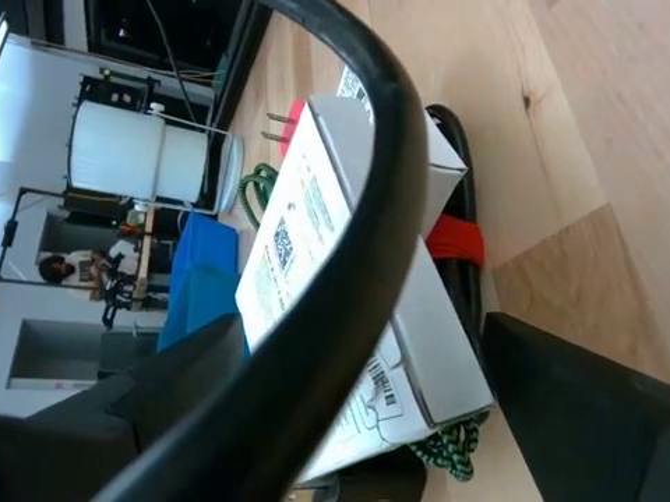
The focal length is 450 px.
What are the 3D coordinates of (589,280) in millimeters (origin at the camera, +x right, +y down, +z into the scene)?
(70, 8, 125)

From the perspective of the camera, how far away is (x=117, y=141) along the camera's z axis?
510mm

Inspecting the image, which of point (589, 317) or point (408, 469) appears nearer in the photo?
point (589, 317)

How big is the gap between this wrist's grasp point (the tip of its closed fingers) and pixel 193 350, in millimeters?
43

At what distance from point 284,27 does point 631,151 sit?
43.3 cm

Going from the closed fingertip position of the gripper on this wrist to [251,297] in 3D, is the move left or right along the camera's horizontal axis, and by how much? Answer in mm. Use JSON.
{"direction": "left", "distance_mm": 39}

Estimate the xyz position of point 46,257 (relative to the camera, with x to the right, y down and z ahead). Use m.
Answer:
(-2.213, 0.048, 3.398)

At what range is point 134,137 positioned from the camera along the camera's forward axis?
520 mm

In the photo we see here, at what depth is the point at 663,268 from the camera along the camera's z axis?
0.108m

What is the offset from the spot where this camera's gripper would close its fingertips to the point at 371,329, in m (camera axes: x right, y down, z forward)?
(-0.004, -0.012, -0.064)

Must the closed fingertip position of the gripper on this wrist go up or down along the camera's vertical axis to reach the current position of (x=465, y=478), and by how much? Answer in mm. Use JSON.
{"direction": "down", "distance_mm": 36}

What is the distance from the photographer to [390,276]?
0.048 meters

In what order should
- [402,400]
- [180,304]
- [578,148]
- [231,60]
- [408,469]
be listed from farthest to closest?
[231,60] > [180,304] > [408,469] > [578,148] > [402,400]

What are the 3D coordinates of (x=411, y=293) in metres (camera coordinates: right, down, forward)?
(0.015, 0.009, 0.091)

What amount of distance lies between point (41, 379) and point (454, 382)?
4507 mm

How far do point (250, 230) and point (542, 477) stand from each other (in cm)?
42.7

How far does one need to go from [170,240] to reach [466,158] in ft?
11.443

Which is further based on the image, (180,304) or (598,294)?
(180,304)

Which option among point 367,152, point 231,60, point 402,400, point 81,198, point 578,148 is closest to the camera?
point 402,400

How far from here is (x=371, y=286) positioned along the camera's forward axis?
0.152 ft

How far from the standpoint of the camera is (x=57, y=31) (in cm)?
441.9

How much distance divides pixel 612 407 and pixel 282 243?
96 millimetres

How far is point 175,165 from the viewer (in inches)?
21.35

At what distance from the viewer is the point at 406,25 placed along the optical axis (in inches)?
9.35

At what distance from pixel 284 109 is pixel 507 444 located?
0.366m

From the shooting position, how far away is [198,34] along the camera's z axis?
16.509ft

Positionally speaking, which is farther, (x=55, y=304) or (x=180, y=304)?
(x=55, y=304)
